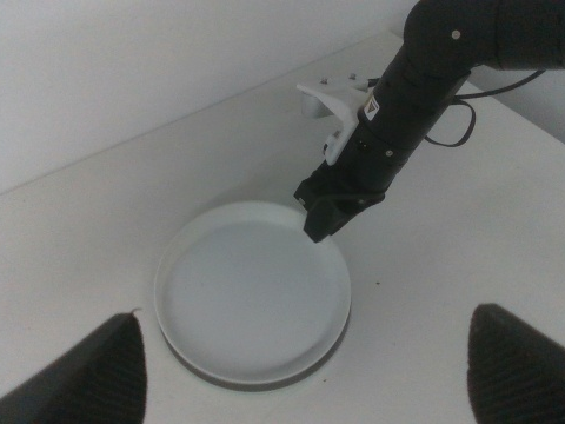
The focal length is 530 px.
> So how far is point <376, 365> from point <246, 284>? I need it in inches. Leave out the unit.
6
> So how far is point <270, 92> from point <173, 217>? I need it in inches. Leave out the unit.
10
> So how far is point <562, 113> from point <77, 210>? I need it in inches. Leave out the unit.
29
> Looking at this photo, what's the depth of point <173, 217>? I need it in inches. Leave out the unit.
24
